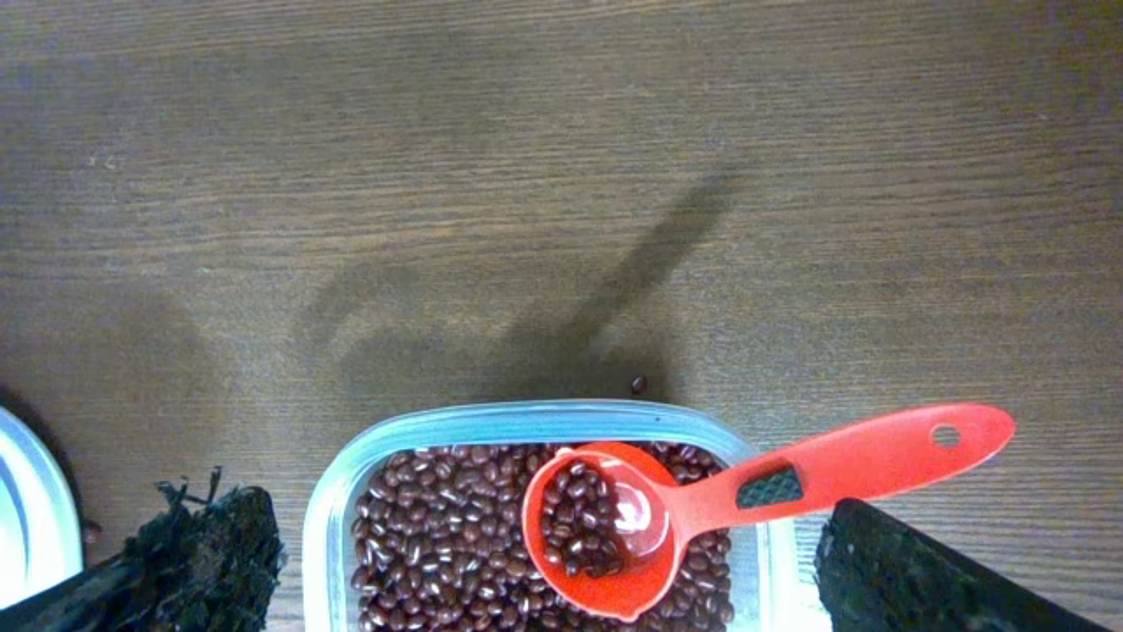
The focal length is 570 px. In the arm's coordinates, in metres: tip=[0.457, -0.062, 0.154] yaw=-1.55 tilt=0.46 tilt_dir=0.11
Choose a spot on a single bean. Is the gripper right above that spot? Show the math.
Single bean: pixel (639, 385)
Spot straight below the gripper: (569, 429)
Error right in the image ≈ 0.029 m
Error up in the image ≈ 0.008 m
Image right, in the arm's axes = (cos(yaw), sin(yaw)) = (cos(-1.55), sin(-1.55)) = (0.021, -1.000)
Image up, in the arm's axes = (-sin(yaw), cos(yaw)) = (1.000, 0.021)
Move = error right × image right + error up × image up = 0.029 × (0.021, -1.000) + 0.008 × (1.000, 0.021) = (0.009, -0.029) m
New position = tip + move = (0.457, -0.062) + (0.009, -0.029) = (0.466, -0.091) m
Distance to move = √(0.009² + (-0.029)²) = 0.030 m
Lined up (within 0.02 m)? 0.030 ≥ 0.02, so no
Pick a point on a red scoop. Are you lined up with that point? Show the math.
Red scoop: pixel (704, 506)
Spot straight below the gripper: (569, 429)
Error right in the image ≈ 0.041 m
Error up in the image ≈ -0.020 m
Image right, in the arm's axes = (cos(yaw), sin(yaw)) = (cos(-1.55), sin(-1.55)) = (0.021, -1.000)
Image up, in the arm's axes = (-sin(yaw), cos(yaw)) = (1.000, 0.021)
Move = error right × image right + error up × image up = 0.041 × (0.021, -1.000) + (-0.020) × (1.000, 0.021) = (-0.019, -0.041) m
New position = tip + move = (0.457, -0.062) + (-0.019, -0.041) = (0.438, -0.103) m
Distance to move = √((-0.019)² + (-0.041)²) = 0.045 m
Lined up (within 0.02 m)? 0.045 ≥ 0.02, so no
